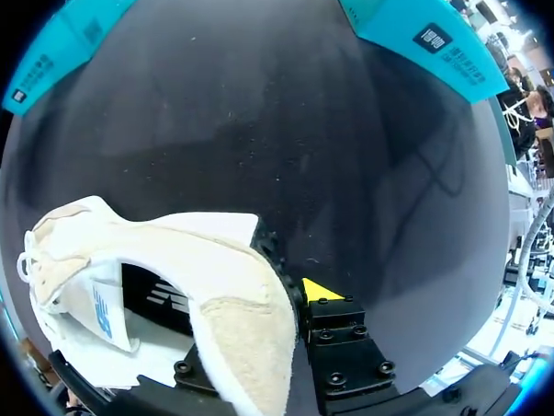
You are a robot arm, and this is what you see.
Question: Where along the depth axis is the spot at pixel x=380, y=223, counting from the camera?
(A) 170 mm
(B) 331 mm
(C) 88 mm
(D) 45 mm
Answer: (A) 170 mm

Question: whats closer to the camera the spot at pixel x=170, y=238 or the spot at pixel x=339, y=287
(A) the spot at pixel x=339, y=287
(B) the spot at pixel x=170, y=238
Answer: (B) the spot at pixel x=170, y=238

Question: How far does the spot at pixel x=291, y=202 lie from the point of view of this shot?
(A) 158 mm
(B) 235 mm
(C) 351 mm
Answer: (A) 158 mm

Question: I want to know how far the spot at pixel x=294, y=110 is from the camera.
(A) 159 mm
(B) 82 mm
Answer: (A) 159 mm

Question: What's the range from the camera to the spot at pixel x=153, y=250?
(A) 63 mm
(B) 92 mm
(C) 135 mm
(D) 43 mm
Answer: (A) 63 mm

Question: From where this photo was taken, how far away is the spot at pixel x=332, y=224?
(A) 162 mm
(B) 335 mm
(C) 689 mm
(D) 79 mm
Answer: (A) 162 mm

